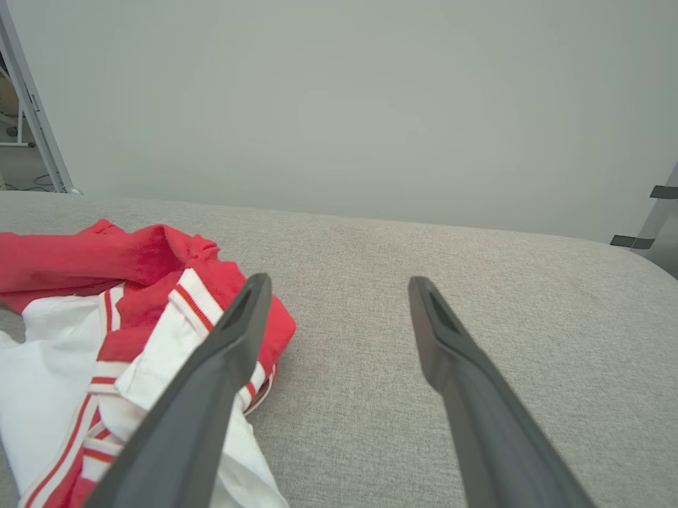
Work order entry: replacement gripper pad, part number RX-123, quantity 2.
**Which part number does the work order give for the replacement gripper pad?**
The part number is RX-123.

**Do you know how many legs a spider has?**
A spider has eight legs.

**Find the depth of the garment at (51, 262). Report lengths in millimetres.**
240

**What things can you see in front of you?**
Garment, grey surface, pale panel, gripper fingers, dark tape

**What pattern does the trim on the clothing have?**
Red and white stripes

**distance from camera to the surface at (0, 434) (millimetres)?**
185

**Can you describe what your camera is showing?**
A crumpled red and white garment lies on a grey fabric-like surface in front of a plain pale panel, with two dark gripper fingers in the foreground.

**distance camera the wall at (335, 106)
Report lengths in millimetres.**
576

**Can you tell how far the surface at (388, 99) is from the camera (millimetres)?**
554

